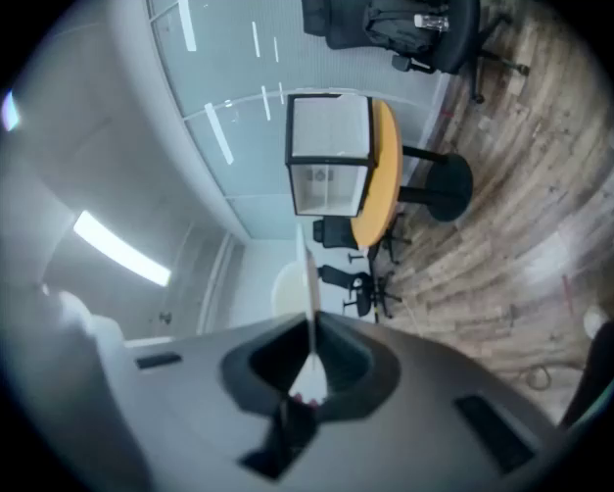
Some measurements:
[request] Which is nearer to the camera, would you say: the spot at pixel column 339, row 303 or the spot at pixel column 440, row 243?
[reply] Looks like the spot at pixel column 440, row 243.
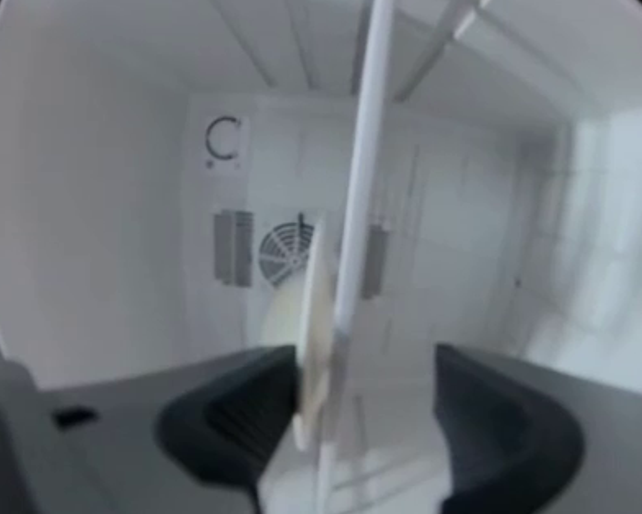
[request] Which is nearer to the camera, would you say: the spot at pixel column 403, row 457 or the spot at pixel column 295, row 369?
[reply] Looks like the spot at pixel column 295, row 369.
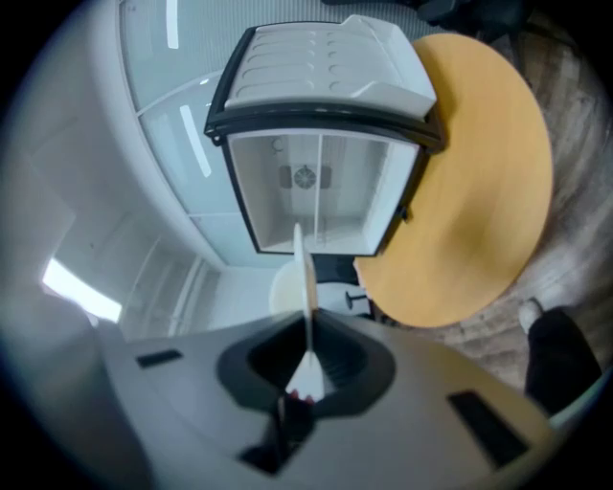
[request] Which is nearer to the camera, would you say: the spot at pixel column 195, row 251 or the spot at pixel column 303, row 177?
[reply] Looks like the spot at pixel column 303, row 177.
